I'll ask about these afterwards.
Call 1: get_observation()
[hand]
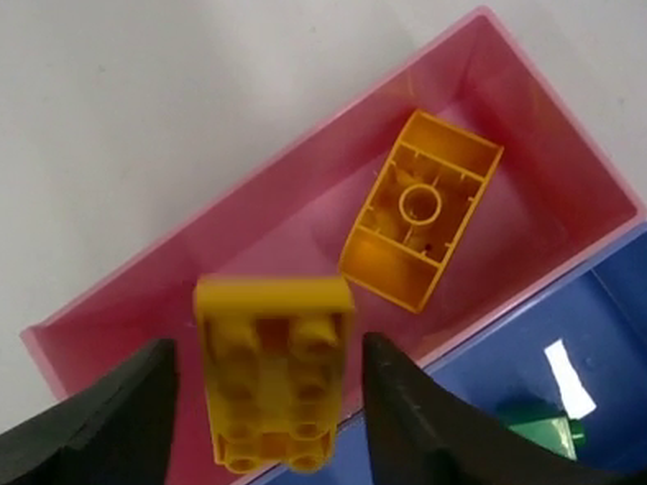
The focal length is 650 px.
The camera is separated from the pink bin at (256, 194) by 8.0 inches.
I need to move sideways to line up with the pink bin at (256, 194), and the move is 0.2 inches to the left.
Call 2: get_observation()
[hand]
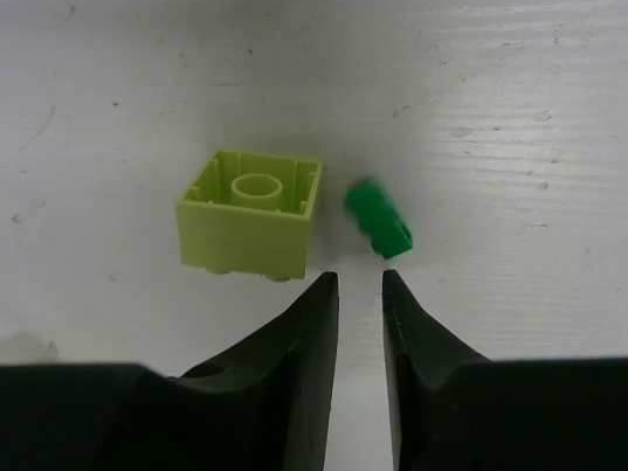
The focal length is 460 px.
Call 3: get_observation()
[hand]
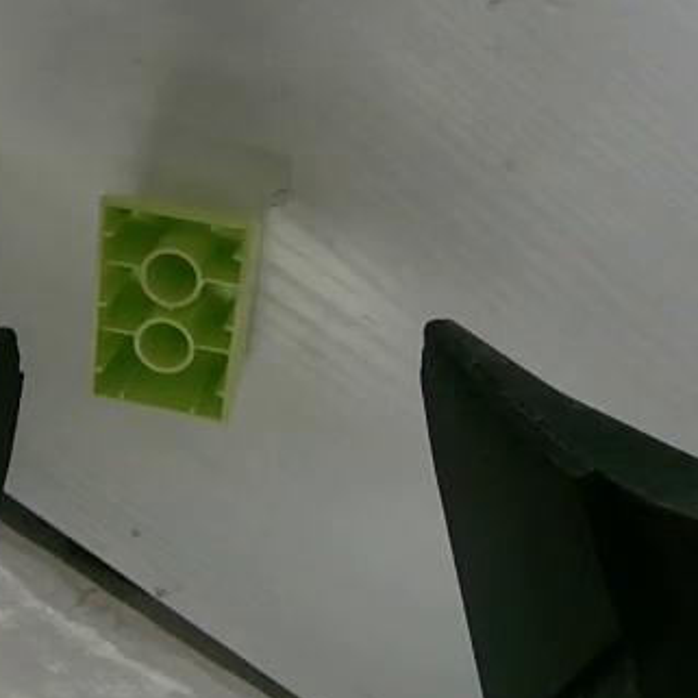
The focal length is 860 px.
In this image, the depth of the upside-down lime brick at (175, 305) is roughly 7.0 inches.
